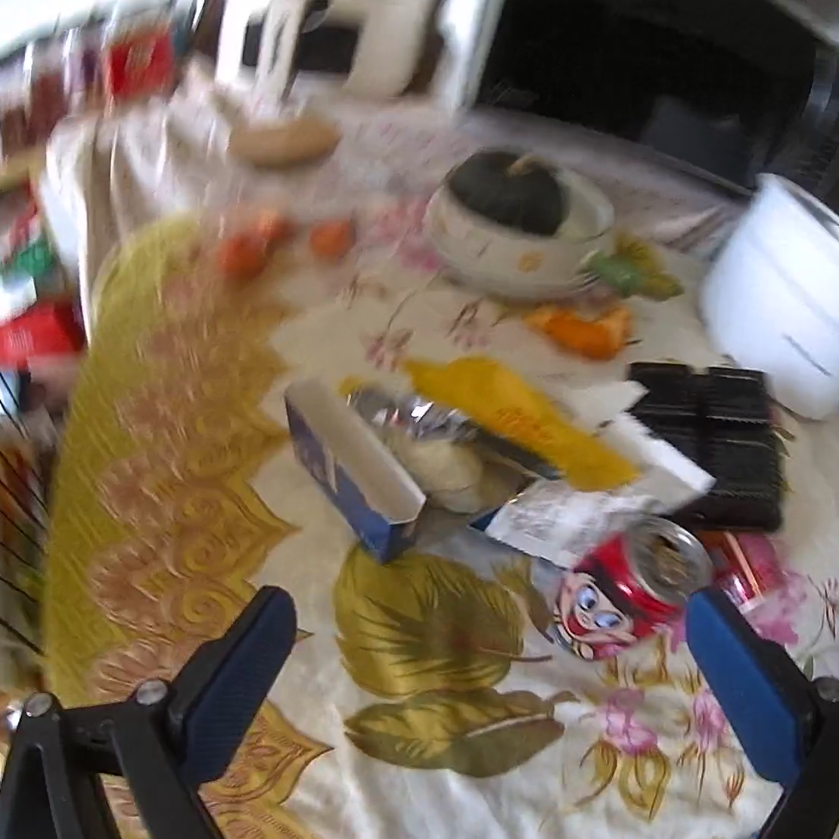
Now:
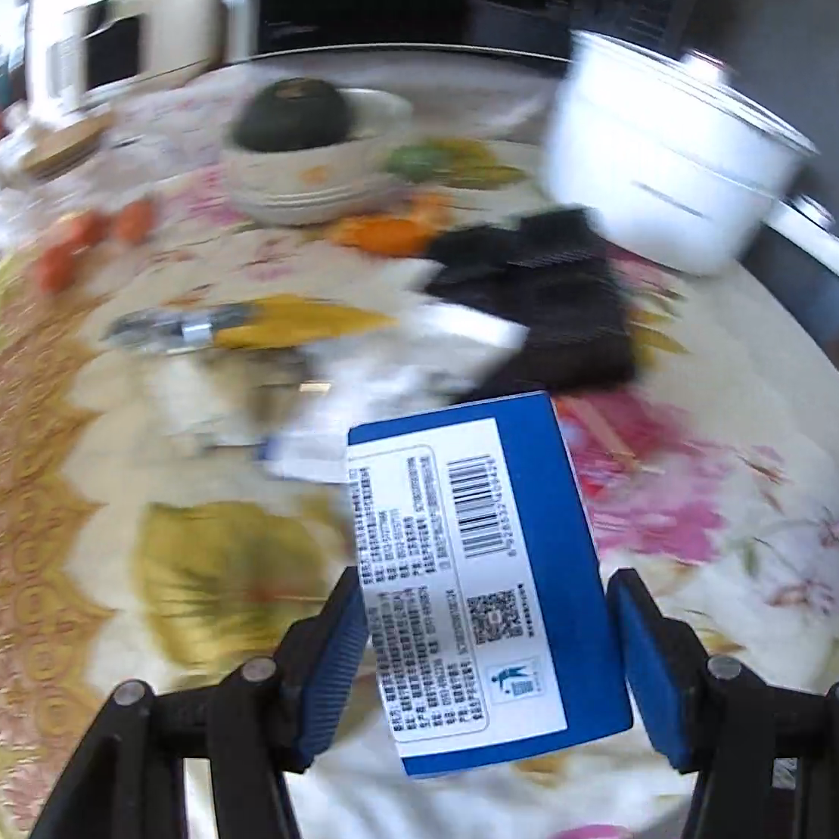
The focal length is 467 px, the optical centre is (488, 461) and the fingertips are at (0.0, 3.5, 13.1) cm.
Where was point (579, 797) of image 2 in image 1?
[662, 830]
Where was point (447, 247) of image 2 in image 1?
[650, 376]
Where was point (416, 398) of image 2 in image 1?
[634, 515]
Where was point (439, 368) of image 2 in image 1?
[655, 497]
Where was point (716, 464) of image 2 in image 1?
[799, 591]
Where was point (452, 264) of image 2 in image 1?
[655, 395]
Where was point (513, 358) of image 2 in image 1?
[699, 498]
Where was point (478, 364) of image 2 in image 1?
[679, 500]
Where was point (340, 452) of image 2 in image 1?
[563, 538]
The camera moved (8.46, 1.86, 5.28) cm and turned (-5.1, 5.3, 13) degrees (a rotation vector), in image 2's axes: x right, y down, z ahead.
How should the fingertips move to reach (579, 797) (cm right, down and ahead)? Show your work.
Same point in image 1: (662, 830)
Lens distortion: too large to triangulate
Depth by eye: about 16.6 cm
Right of the camera: about 4.0 cm
Down from the camera: about 15.1 cm
Offset = (right, down, depth) - fingertips = (4.0, 15.1, 16.6) - (0.0, 3.5, 13.1) = (4.0, 11.6, 3.5) cm
If I closed now, would that point be between the fingertips? no
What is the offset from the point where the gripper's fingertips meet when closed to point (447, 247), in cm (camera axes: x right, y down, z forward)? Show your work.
Same point in image 1: (650, 376)
Lens distortion: too large to triangulate
Depth by eye: about 23.1 cm
Right of the camera: about -2.2 cm
Down from the camera: about -11.5 cm
Offset = (right, down, depth) - fingertips = (-2.2, -11.5, 23.1) - (0.0, 3.5, 13.1) = (-2.2, -15.0, 10.0) cm
If I closed now, would that point be between the fingertips? no
